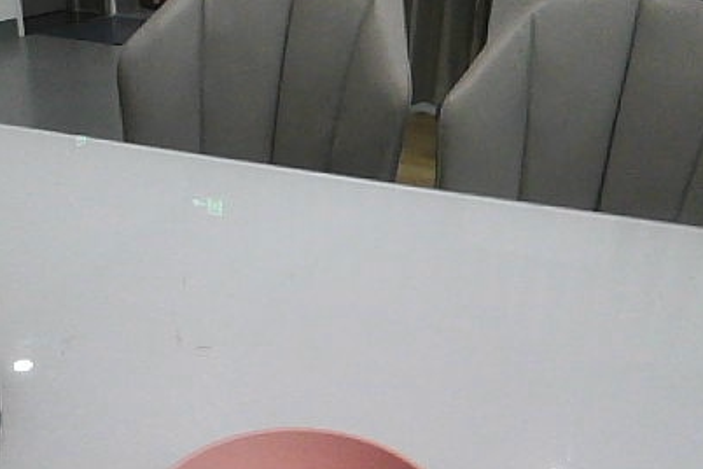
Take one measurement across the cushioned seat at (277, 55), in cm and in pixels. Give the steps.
Actual size ≈ 41.4 cm
Edge pixels: (135, 35), (409, 75)
Apparent size = √((409 - 135)² + (75 - 35)²) = 277 px
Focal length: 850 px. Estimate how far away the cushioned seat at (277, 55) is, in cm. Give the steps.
Distance = focal length × actual size / apparent size = 850 × 41.4 / 277 = 127.0 cm
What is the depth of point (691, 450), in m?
0.517
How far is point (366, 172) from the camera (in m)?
1.247
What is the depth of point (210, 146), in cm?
135.4
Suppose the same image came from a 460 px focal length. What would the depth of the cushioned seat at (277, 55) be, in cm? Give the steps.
Distance = focal length × actual size / apparent size = 460 × 41.4 / 277 = 68.8 cm
